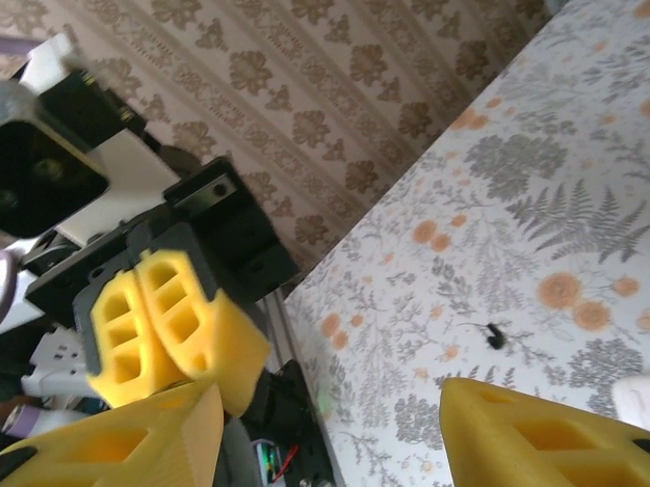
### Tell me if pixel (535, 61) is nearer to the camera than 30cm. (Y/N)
N

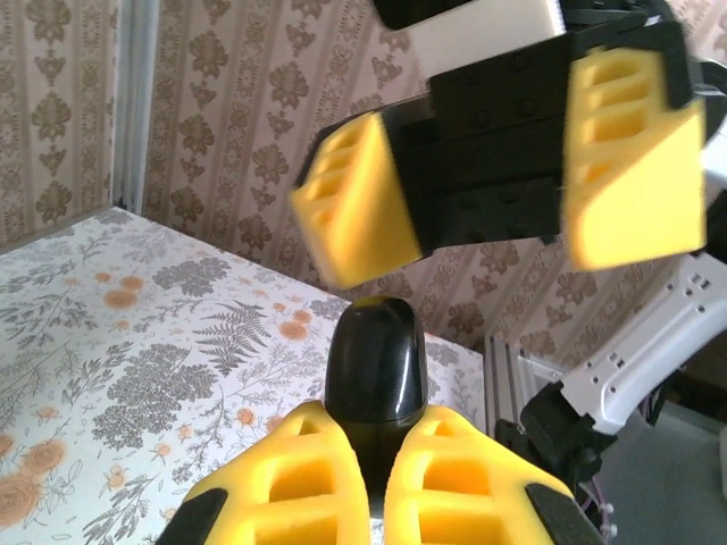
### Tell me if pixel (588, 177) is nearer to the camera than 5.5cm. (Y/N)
N

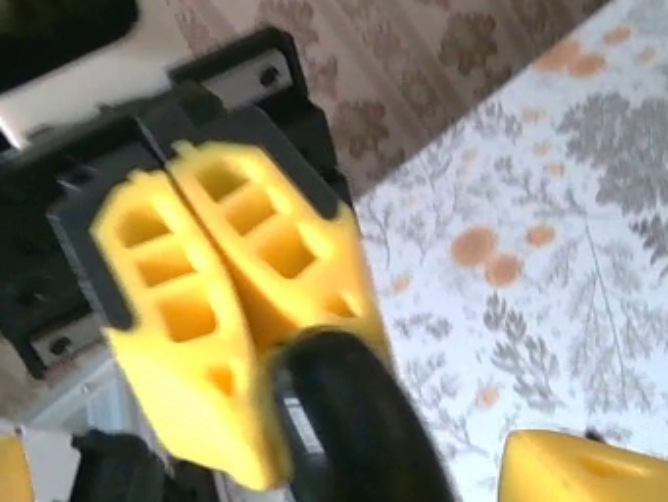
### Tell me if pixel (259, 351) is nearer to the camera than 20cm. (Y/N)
Y

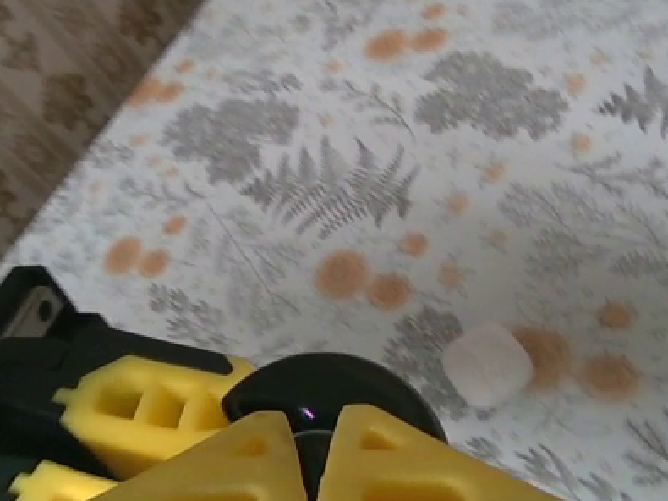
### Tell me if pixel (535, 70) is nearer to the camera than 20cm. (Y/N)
N

